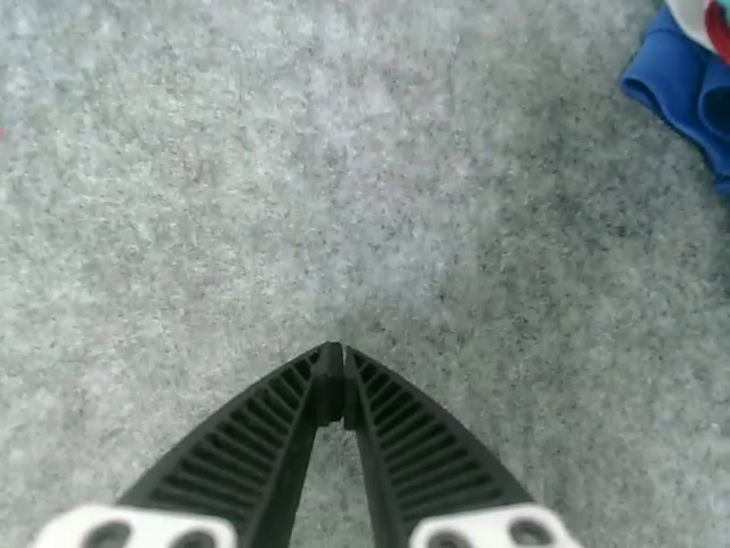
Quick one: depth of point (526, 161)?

About 15.0 cm

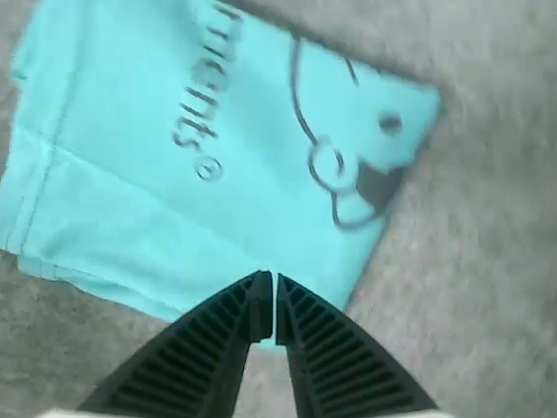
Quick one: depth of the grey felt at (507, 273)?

About 22.4 cm

